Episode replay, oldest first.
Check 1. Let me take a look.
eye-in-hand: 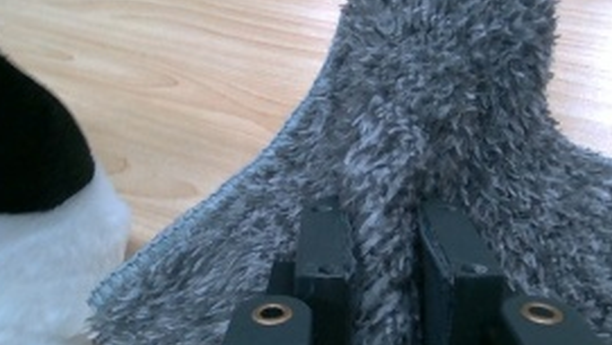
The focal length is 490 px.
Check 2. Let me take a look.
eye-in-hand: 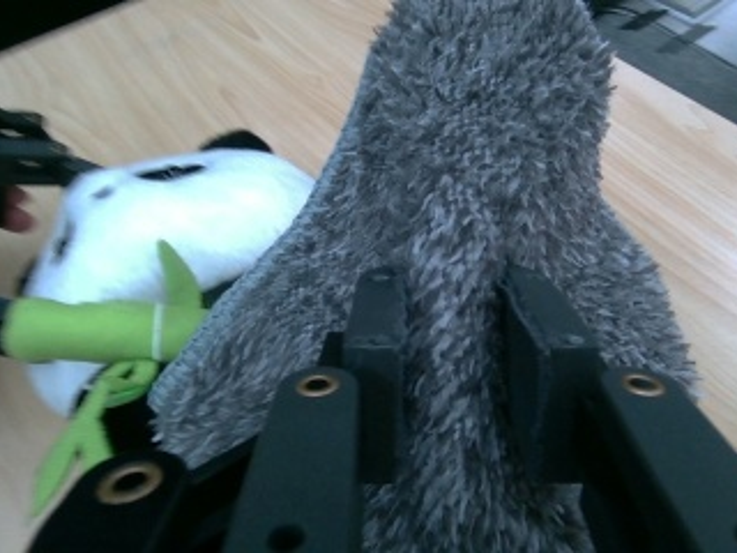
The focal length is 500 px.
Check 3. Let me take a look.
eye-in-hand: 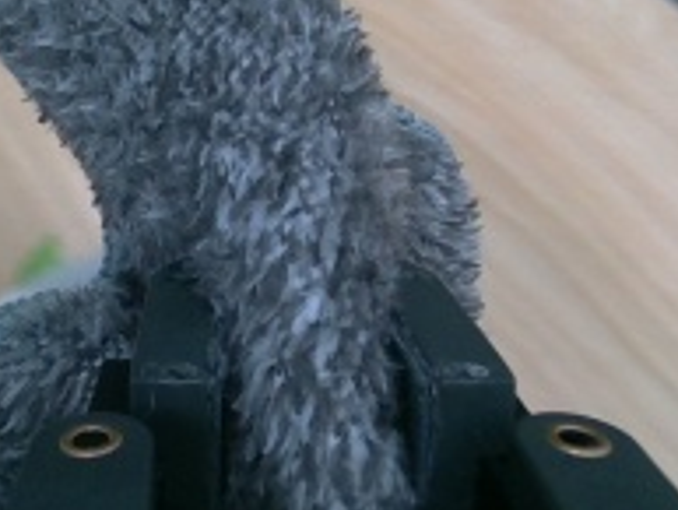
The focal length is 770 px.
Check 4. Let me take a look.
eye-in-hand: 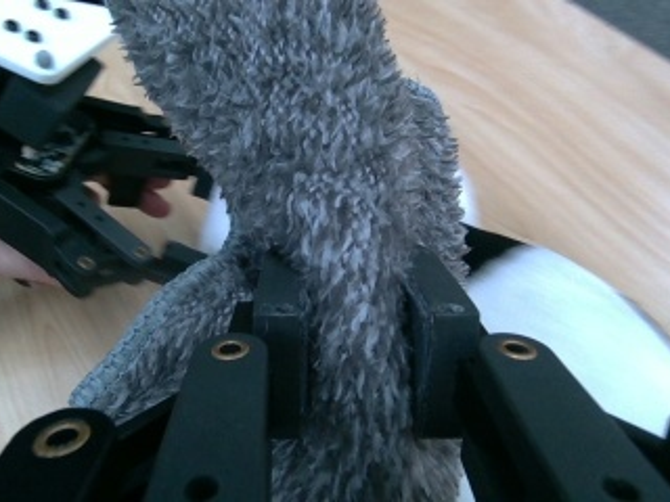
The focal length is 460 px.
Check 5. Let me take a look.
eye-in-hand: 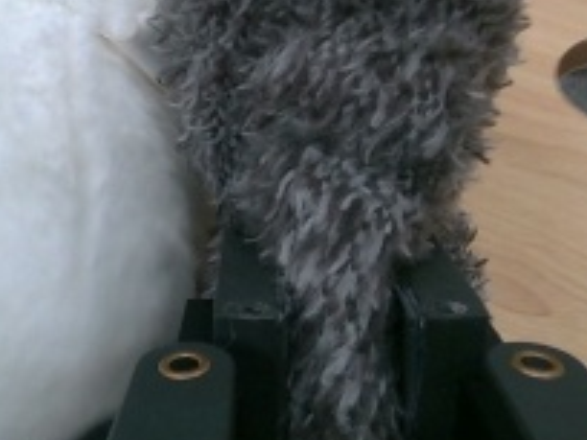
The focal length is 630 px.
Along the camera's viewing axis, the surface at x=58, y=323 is 8.8 cm out.
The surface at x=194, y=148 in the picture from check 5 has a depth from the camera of 9.1 cm.
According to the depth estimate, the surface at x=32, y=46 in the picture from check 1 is 37.8 cm from the camera.
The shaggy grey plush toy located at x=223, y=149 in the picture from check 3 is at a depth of 8.7 cm.
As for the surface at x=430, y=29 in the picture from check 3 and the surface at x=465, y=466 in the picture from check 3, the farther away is the surface at x=430, y=29 in the picture from check 3.
